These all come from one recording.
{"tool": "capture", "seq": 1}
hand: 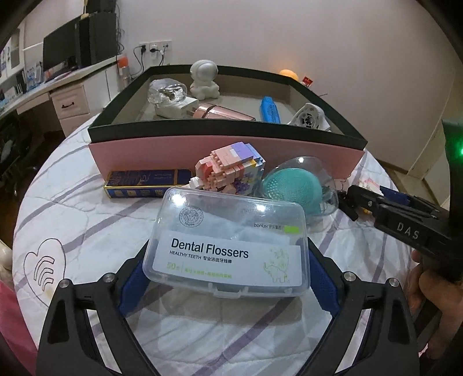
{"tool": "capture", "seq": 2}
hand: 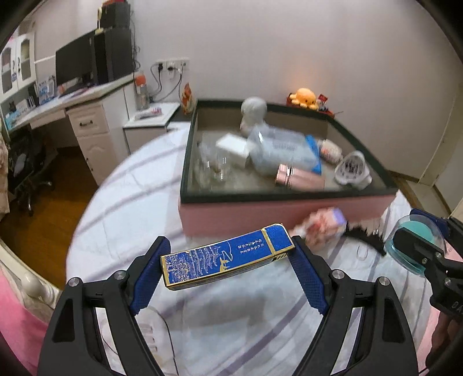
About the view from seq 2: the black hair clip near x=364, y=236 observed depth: 6.6 inches.
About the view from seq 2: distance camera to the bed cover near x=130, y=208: 7.1 inches.
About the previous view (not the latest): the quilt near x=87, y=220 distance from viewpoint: 4.5 inches.
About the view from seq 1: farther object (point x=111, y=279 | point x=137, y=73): Point x=137, y=73.
